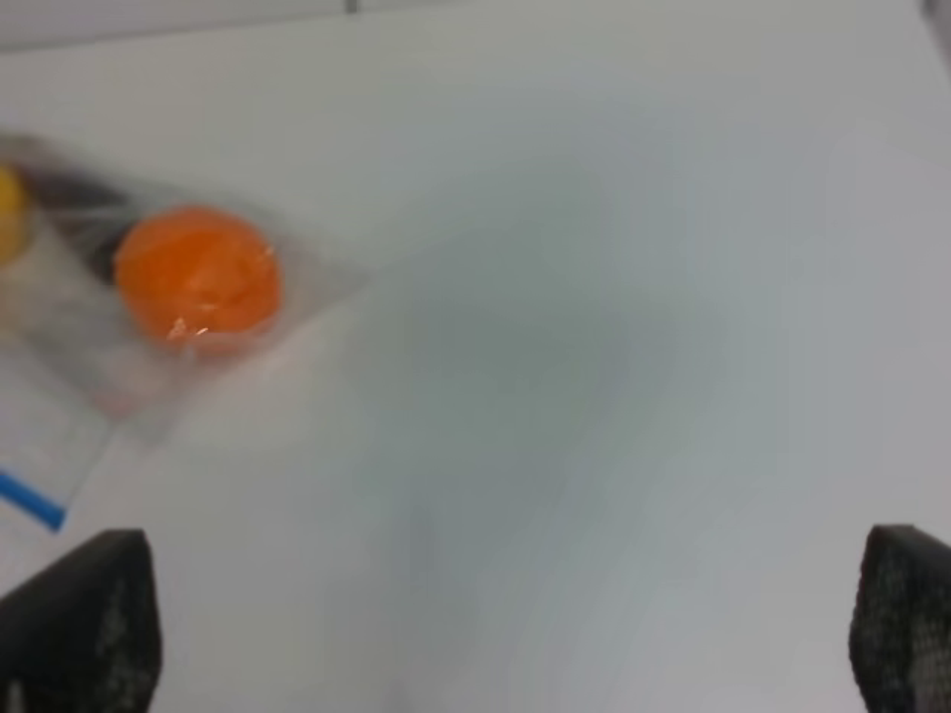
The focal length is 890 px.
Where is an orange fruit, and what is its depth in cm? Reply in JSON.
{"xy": [198, 277], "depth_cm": 43.0}
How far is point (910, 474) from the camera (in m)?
0.402
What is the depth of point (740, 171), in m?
0.506
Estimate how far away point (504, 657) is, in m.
0.369
